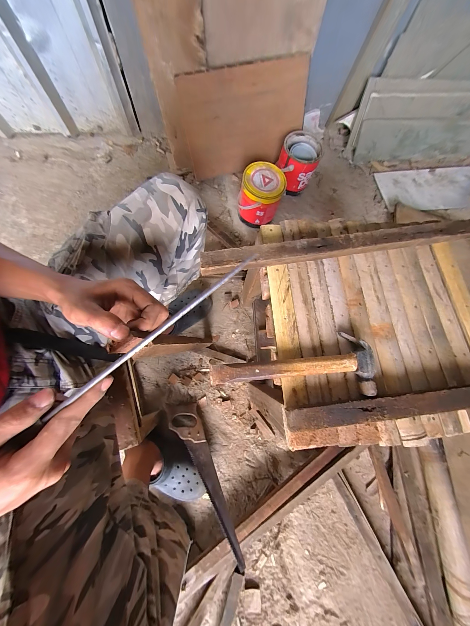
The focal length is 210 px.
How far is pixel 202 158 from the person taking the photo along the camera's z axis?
2.692 feet

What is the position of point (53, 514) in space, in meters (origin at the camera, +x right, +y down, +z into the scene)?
(-0.238, 0.264, 0.272)

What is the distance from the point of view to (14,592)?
0.216 meters

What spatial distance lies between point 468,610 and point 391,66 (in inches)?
71.75

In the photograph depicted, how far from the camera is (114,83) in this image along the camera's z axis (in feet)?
2.397

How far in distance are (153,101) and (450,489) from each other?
156.2cm

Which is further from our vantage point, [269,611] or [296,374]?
[269,611]

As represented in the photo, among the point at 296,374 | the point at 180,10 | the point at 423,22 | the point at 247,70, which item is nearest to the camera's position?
the point at 296,374

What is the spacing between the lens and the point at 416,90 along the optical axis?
34.40 inches

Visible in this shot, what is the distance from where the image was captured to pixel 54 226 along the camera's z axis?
0.784m

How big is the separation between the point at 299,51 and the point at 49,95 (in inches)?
34.55

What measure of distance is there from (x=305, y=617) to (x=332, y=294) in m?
0.881

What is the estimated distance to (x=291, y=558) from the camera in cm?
59.5

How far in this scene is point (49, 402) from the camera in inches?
7.23

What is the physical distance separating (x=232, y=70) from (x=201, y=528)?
1397 mm

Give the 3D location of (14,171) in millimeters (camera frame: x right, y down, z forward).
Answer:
(-872, -558, 820)

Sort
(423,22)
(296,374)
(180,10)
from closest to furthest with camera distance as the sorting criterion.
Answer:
1. (296,374)
2. (180,10)
3. (423,22)

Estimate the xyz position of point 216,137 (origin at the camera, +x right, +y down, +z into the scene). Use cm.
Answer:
(-6.9, -65.1, 77.2)

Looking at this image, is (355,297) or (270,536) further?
(270,536)

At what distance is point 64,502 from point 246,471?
523 millimetres

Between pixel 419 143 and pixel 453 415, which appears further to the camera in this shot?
pixel 419 143

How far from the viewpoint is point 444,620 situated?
1.792ft

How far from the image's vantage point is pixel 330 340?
344 mm
